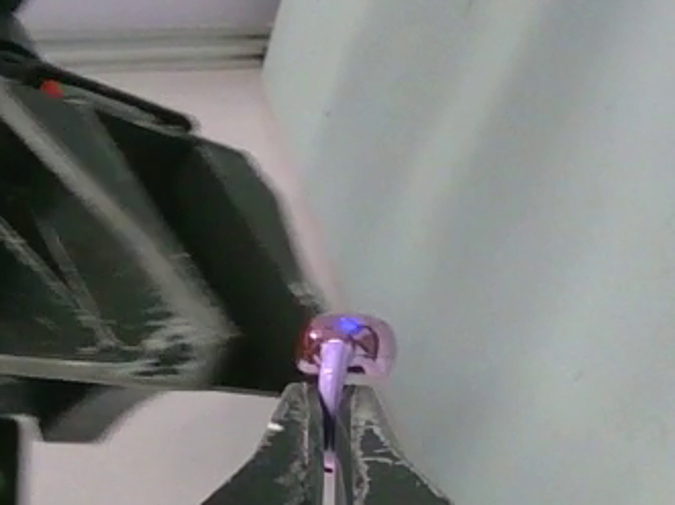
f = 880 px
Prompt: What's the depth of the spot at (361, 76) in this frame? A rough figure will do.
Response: 70 centimeters

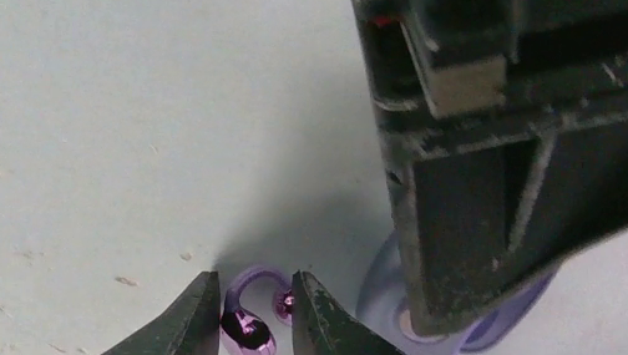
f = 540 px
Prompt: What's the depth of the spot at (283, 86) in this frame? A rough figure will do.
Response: 15 centimeters

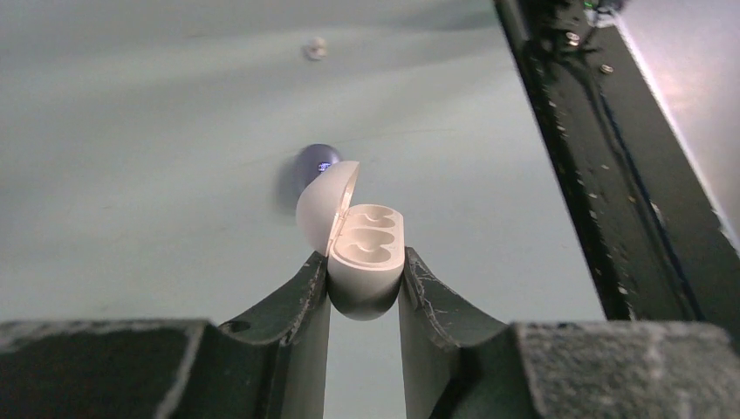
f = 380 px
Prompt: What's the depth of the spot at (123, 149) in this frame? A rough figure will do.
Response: 41 centimeters

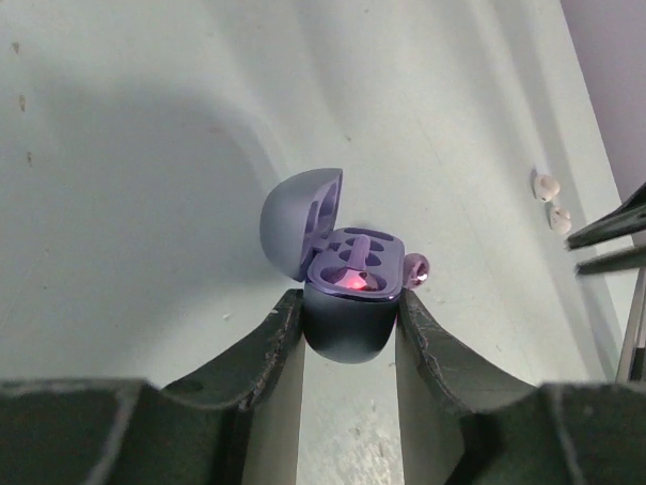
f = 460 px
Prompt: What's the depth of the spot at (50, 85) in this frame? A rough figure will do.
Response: 13 centimeters

